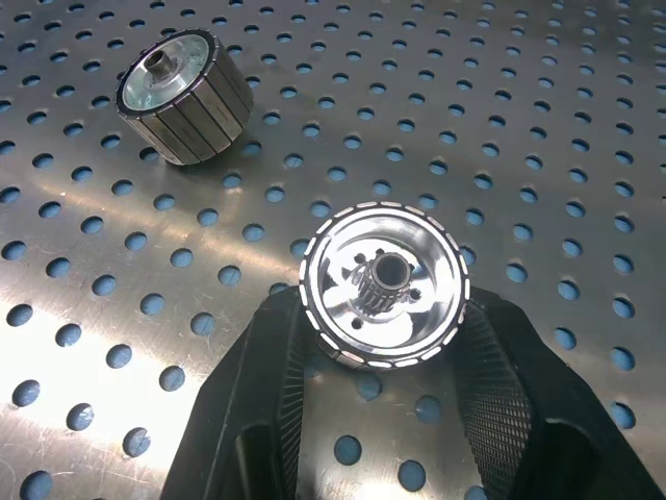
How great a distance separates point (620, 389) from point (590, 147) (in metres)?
0.088

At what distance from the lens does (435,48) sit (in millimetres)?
175

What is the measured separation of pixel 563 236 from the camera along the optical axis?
0.129 metres

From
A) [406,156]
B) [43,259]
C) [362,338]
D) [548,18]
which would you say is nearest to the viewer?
[362,338]

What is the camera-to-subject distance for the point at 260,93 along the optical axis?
156mm

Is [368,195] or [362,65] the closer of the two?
[368,195]

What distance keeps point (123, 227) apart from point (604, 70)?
19.9 centimetres

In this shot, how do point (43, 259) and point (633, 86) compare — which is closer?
point (43, 259)

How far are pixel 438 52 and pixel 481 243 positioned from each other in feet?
0.316

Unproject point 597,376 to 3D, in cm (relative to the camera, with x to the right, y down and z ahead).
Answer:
(7.1, 3.3, 10.7)

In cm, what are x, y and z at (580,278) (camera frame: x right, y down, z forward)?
(7.6, 0.9, 12.2)

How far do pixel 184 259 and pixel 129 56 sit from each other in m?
0.102

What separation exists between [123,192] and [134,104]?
0.028 m

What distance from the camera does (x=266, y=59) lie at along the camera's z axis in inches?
6.66

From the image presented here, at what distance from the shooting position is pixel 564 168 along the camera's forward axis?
0.472ft

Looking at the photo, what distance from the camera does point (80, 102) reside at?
0.151 metres

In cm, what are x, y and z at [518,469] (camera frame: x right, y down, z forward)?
(3.1, 3.5, 6.6)

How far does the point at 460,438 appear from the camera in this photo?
0.096m

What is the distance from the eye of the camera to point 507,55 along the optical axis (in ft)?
0.575

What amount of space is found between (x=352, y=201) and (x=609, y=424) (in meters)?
0.089

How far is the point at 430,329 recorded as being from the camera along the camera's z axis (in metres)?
0.094

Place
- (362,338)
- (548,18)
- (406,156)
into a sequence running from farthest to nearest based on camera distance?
(548,18) → (406,156) → (362,338)
